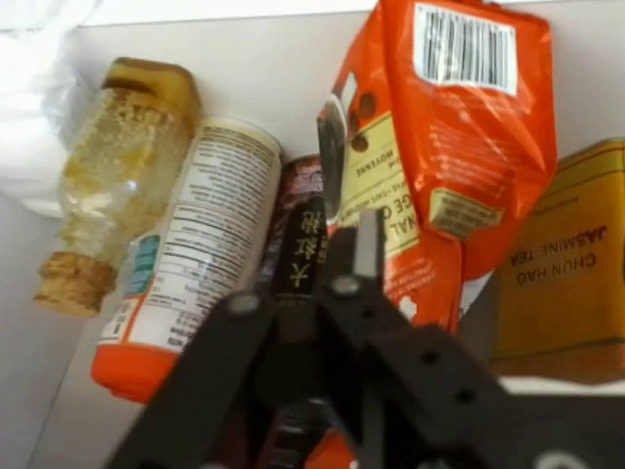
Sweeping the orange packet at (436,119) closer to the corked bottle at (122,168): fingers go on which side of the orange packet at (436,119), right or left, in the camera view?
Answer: right
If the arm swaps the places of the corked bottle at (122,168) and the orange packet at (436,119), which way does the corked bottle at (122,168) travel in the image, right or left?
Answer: right
